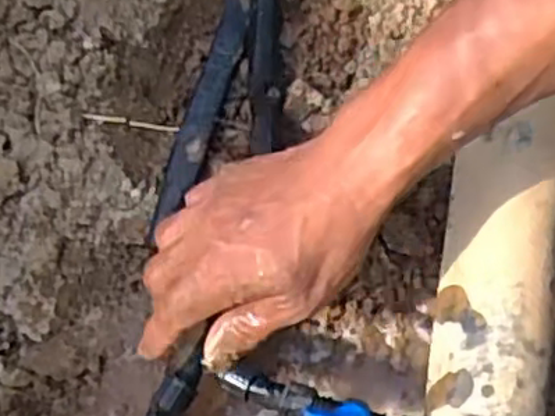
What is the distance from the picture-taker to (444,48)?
400 millimetres

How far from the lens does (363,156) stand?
0.417 m

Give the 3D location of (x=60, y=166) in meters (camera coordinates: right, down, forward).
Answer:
(-0.149, -0.029, 0.605)

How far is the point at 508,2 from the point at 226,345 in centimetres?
23.5

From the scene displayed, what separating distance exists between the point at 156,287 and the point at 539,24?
0.833 ft

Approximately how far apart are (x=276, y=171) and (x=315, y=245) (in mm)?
47

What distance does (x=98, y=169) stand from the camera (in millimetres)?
606

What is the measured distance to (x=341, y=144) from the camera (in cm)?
42.6

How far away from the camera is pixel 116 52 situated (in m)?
0.636

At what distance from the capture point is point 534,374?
48.0 centimetres

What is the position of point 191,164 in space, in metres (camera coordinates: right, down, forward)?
(-0.059, -0.030, 0.598)

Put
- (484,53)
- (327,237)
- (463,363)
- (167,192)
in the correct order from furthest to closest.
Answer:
(167,192), (463,363), (327,237), (484,53)

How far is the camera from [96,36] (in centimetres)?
63.3

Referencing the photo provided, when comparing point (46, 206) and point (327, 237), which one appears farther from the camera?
point (46, 206)

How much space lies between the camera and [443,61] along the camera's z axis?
39.9cm

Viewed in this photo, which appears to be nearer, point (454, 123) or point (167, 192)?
point (454, 123)

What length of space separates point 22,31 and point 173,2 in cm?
11.0

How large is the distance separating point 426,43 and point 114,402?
0.314 meters

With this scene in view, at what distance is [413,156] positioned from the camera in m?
0.409

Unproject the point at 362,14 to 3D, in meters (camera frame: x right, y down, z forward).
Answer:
(0.064, -0.145, 0.631)

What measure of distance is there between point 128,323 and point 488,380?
0.242 m

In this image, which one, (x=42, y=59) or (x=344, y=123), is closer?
(x=344, y=123)

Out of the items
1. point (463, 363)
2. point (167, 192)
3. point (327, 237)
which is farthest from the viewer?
point (167, 192)
